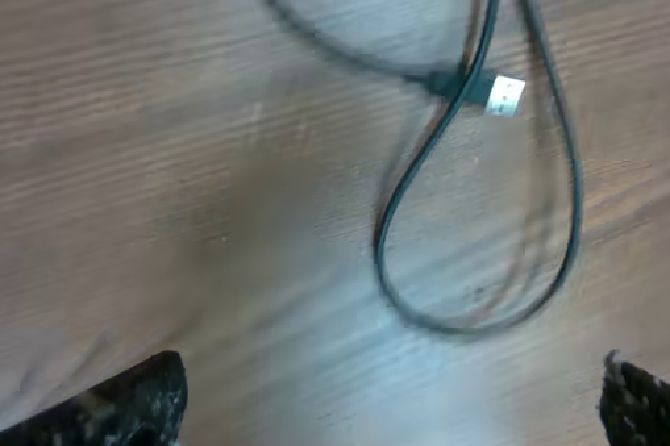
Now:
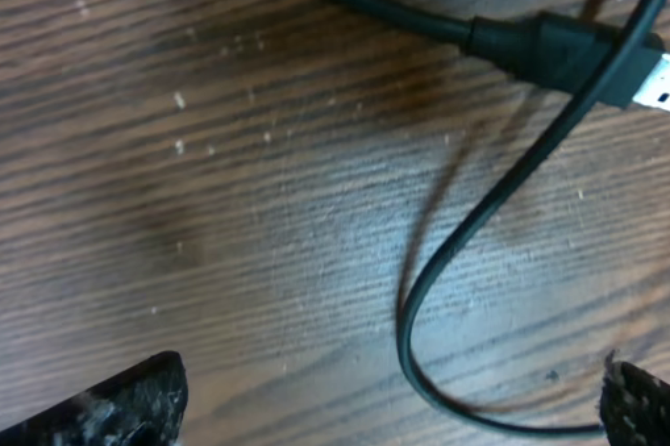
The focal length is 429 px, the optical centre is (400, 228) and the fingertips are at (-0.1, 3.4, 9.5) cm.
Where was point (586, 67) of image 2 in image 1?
[462, 85]
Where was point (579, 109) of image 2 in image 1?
[454, 107]
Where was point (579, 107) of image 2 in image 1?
[454, 105]
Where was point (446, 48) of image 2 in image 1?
[395, 78]
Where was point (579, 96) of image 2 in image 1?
[454, 101]
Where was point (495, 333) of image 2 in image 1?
[438, 256]
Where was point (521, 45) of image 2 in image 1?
[428, 79]
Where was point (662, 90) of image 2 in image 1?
[502, 94]
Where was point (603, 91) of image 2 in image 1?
[466, 95]
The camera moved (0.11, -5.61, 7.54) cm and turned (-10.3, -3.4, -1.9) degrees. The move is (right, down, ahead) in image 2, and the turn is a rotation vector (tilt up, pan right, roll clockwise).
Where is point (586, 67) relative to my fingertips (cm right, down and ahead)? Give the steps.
Match in image 1: (462, 85)
Lens distortion: small
Without the rotation = (462, 85) rotated by (10.3, 3.4, 1.9) degrees = (501, -7)
Shift in x = 501 - 586 = -85 px
Pixels from centre = 501 - 400 = 101 px
Depth = (focal length * move right - pixels from centre * move ahead) / shift = (429 * 0.11 - 101 * 7.54) / (-85) = (47.19 - 761.54) / (-85) = -714.35 / (-85) = 8.4 cm
Right of the camera = (x - centre x) * depth / focal length = (586 - 400) * 8.4 / 429 = 3.6 cm
Down from the camera = (y - centre y) * depth / focal length = (67 - 228) * 8.4 / 429 = -3.2 cm
From the fingertips = (right, down, depth) - fingertips = (3.6, -3.2, 8.4) - (-0.1, 3.4, 9.5) = (3.7, -6.6, -1.1) cm
If I closed now, would that point be between the fingertips? no
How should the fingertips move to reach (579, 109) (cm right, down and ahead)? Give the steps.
Match in image 1: (454, 107)
Lens distortion: small
Without the rotation = (454, 107) rotated by (10.3, 3.4, 1.9) degrees = (491, 19)
Shift in y = 19 - 109 = -90 px
Pixels from centre = 19 - 228 = -209 px
Depth = (focal length * move down - pixels from centre * move ahead) / shift = (429 * (-5.61) - (-209) * 7.54) / (-90) = (-2406.69 - (-1575.86)) / (-90) = -830.83 / (-90) = 9.2 cm
Right of the camera = (x - centre x) * depth / focal length = (579 - 400) * 9.2 / 429 = 3.8 cm
Down from the camera = (y - centre y) * depth / focal length = (109 - 228) * 9.2 / 429 = -2.6 cm
From the fingertips = (right, down, depth) - fingertips = (3.8, -2.6, 9.2) - (-0.1, 3.4, 9.5) = (3.9, -6.0, -0.3) cm
If I closed now, would that point be between the fingertips? no
